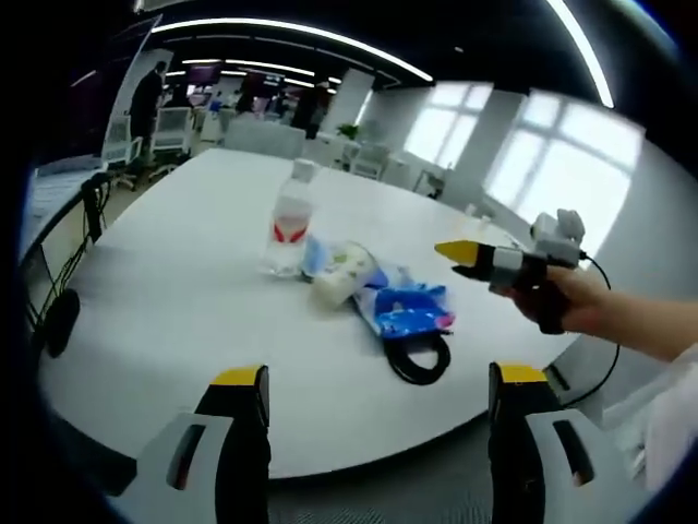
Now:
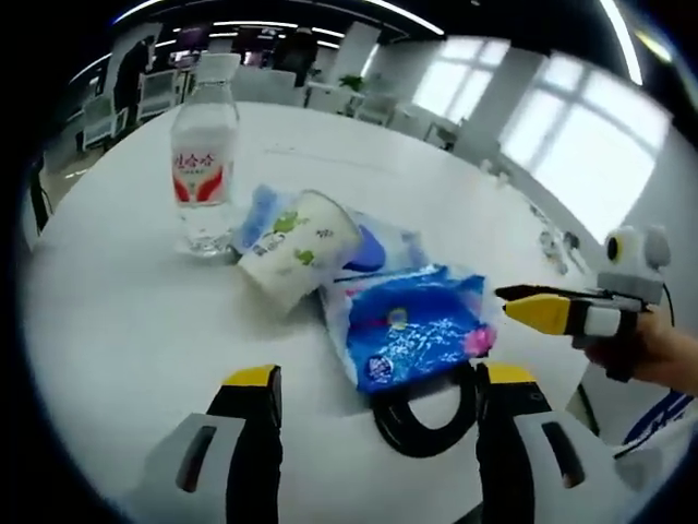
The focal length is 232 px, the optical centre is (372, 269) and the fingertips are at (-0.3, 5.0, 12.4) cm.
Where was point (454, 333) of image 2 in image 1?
[429, 316]
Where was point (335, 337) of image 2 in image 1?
[367, 317]
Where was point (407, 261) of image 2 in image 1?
[401, 283]
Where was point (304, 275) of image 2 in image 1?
[351, 285]
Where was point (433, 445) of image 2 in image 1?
[427, 379]
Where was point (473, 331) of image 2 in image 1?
[441, 316]
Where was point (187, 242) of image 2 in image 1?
[269, 266]
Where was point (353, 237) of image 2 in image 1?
[374, 267]
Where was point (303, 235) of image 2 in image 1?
[351, 264]
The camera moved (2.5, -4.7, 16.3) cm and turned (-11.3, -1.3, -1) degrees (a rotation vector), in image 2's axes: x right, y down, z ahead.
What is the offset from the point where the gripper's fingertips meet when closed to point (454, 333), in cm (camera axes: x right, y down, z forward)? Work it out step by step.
In image 1: (429, 316)
Lens distortion: small
With the camera's turn undone = (429, 316) rotated by (11.3, 1.3, 1) degrees = (433, 271)
Parallax in y = 271 - 333 = -62 px
Pixels from centre = 271 - 269 = 2 px
Depth = (focal length × move down - pixels from centre × move ahead) / parallax = (232 × (-4.7) - 2 × 16.3) / (-62) = (-1090.4 - 32.6) / (-62) = -1123 / (-62) = 18.1 cm
Right of the camera ≈ 6.8 cm
Down from the camera ≈ 5.4 cm
From the fingertips = (right, down, depth) - fingertips = (6.8, 5.4, 18.1) - (-0.3, 5.0, 12.4) = (7.1, 0.4, 5.7) cm
Would closing now pinch that exact spot? no
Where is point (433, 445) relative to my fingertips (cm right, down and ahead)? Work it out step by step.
In image 1: (427, 379)
Lens distortion: too large to triangulate
Depth ≈ 13.6 cm
Right of the camera ≈ 4.7 cm
Down from the camera ≈ 13.6 cm
From the fingertips = (right, down, depth) - fingertips = (4.7, 13.6, 13.6) - (-0.3, 5.0, 12.4) = (5.0, 8.6, 1.2) cm
Would closing now pinch that exact spot? no
